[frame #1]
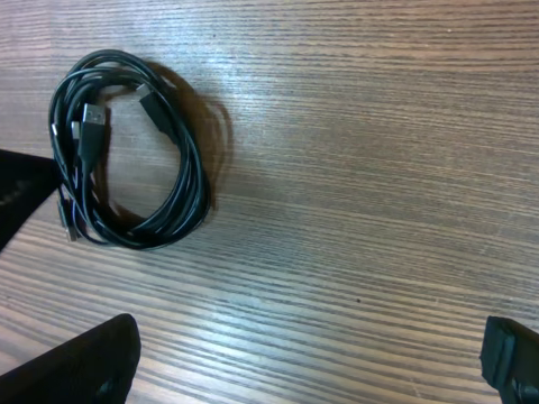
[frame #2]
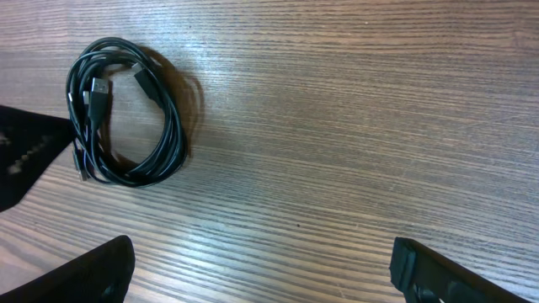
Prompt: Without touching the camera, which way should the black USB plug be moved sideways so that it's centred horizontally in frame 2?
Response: right

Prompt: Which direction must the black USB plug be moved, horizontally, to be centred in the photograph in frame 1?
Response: right

